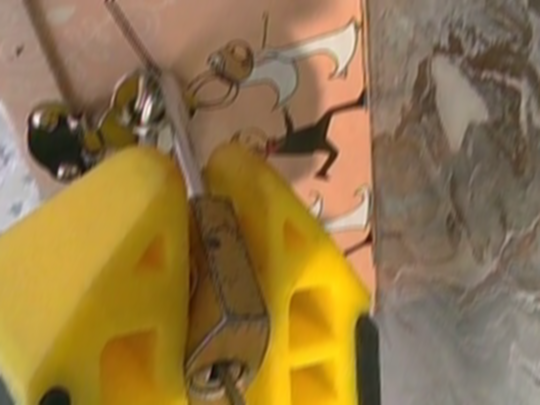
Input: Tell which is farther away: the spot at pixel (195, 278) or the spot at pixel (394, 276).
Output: The spot at pixel (394, 276)
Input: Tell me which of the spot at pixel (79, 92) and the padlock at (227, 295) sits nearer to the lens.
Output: The padlock at (227, 295)
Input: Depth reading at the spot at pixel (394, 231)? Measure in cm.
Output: Roughly 20.5 centimeters
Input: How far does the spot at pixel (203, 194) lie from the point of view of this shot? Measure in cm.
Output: Roughly 12.7 centimeters
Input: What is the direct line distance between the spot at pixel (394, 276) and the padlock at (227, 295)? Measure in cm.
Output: Roughly 11.7 centimeters
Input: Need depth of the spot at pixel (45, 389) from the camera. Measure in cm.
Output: Roughly 9.6 centimeters
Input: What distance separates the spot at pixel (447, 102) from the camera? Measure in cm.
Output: Roughly 14.1 centimeters
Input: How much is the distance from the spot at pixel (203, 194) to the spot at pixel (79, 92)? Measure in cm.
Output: Roughly 4.3 centimeters
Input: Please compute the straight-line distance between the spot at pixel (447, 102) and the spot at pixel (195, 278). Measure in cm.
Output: Roughly 6.1 centimeters
